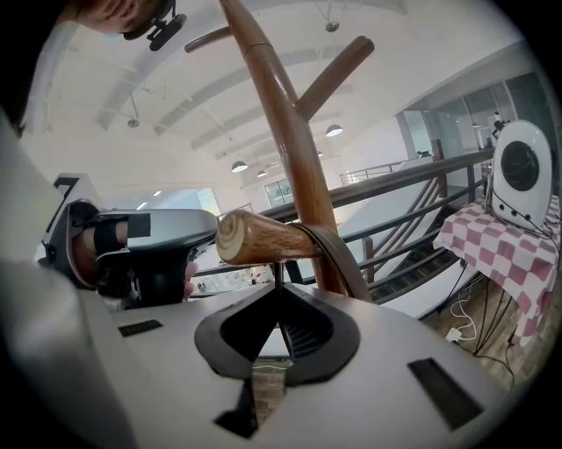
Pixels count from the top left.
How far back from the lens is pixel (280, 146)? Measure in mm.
100 millimetres

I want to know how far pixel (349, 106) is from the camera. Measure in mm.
3243 millimetres

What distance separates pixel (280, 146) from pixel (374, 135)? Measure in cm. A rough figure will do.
482 centimetres

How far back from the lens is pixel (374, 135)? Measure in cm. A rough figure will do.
313 centimetres

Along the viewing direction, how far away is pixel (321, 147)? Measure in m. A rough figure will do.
5.38 metres

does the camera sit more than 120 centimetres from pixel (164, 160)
yes

